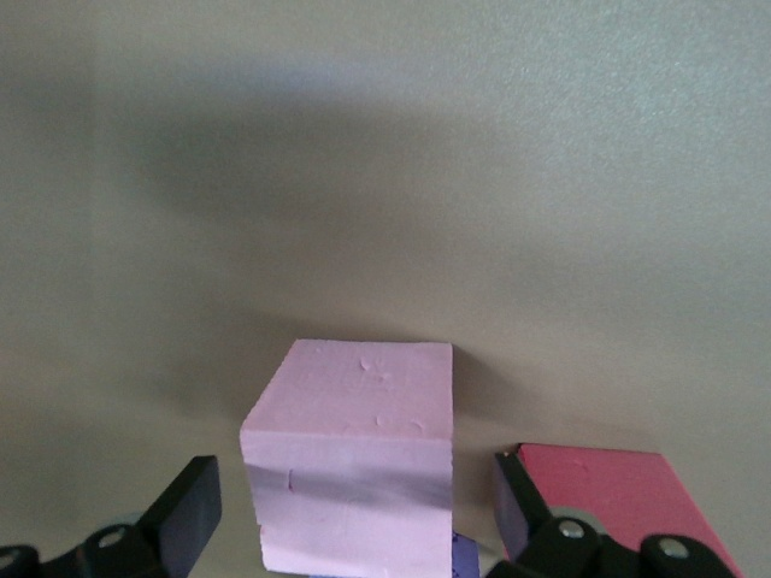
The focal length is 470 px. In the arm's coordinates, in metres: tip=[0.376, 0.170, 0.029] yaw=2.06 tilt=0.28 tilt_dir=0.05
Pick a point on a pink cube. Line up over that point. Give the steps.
Pink cube: at (353, 452)
Going straight down, the gripper lands at: (357, 460)
Offset right in the picture ≈ 0.003 m
Offset up in the picture ≈ 0.023 m
Picture right, in the arm's axes = (cos(yaw), sin(yaw)) = (cos(2.06), sin(2.06)) = (-0.470, 0.883)
Picture up, in the arm's axes = (-sin(yaw), cos(yaw)) = (-0.883, -0.470)
Move = offset right · picture right + offset up · picture up = 0.003 · (-0.470, 0.883) + 0.023 · (-0.883, -0.470) = (-0.022, -0.008) m
Goal = tip + move = (0.376, 0.170) + (-0.022, -0.008) = (0.354, 0.162) m
Distance to move = √((-0.022)² + (-0.008)²) = 0.023 m
Lined up already (within 0.02 m)? 0.023 ≥ 0.02, so no
